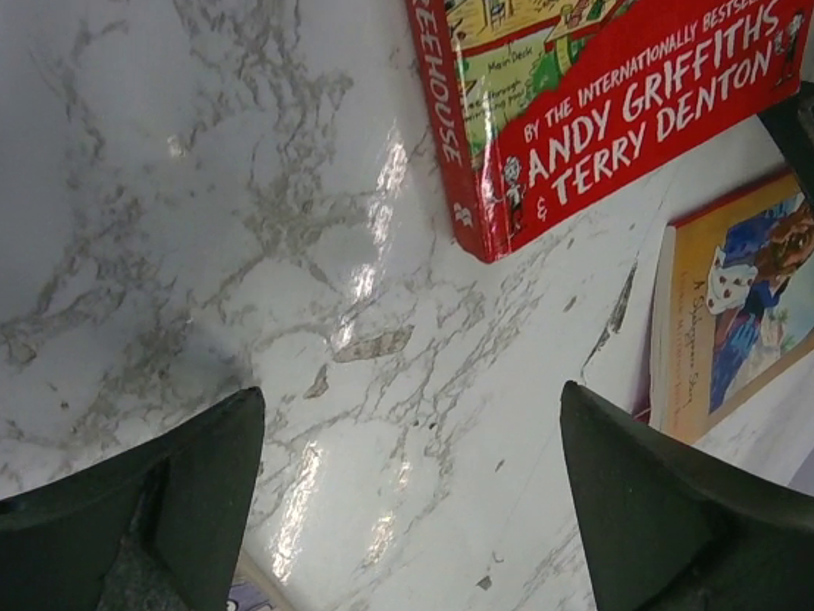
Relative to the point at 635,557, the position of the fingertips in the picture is higher.
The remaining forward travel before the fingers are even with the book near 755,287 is 0.116 m.
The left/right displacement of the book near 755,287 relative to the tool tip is 0.171 m right.
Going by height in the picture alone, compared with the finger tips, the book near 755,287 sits higher.
